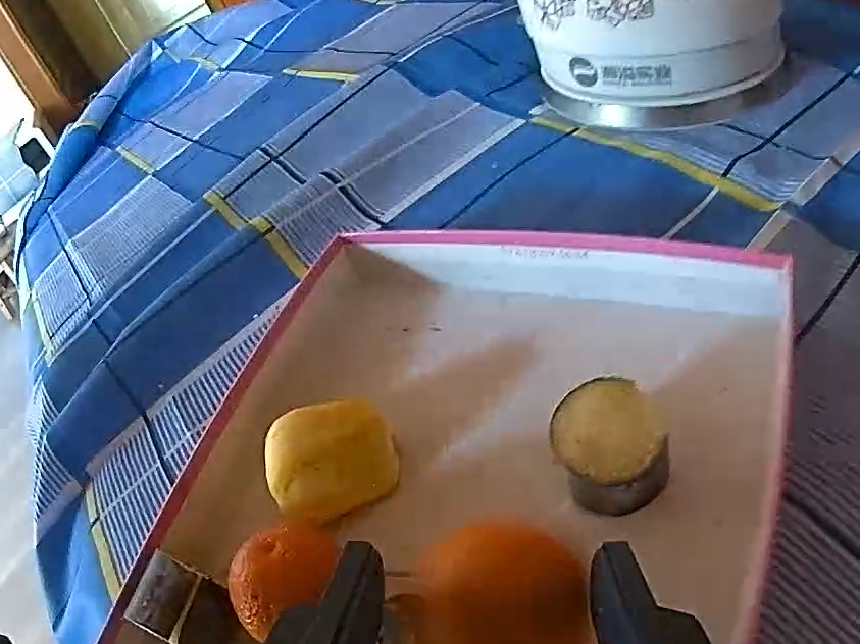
What sign is the orange at pixel <281, 569>'s horizontal offset from centre if rightward counts as positive, positive or negative? Return JSON.
Answer:
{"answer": "negative"}
With y measured upward from the image's bottom edge, is the y of the small yellow fruit at pixel <332, 459> greater than the y of the orange at pixel <281, 569>? Return JSON.
Answer:
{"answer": "yes"}
Which way should the gripper drift, left or right, to steer clear of the orange at pixel <281, 569>? Return JSON.
Answer:
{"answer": "right"}
If you read the image row by row starting at the top edge, which of the orange at pixel <281, 569> or the small yellow fruit at pixel <332, 459> comes up first? Return JSON.
Answer:
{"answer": "the small yellow fruit"}
